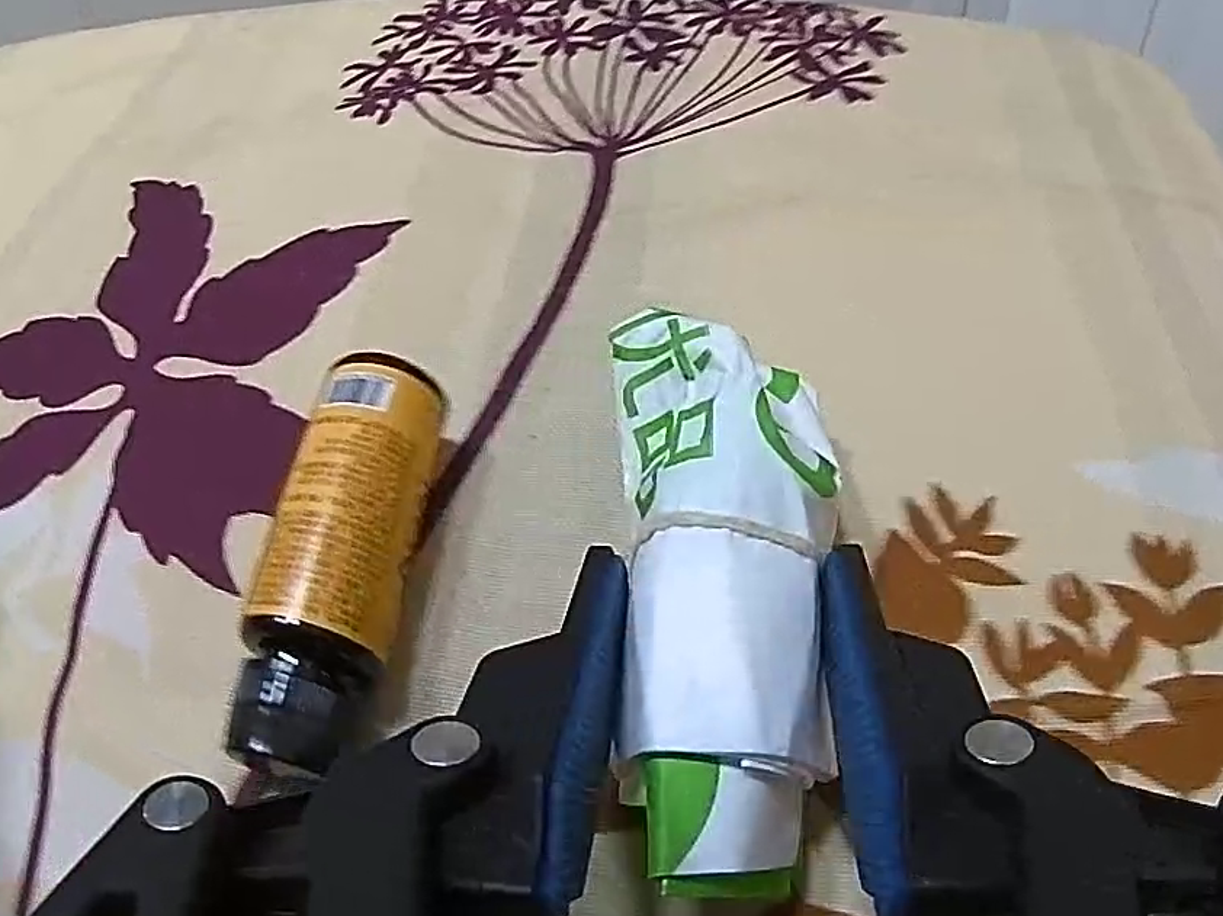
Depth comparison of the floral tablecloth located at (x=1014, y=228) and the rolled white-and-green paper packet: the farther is the floral tablecloth.
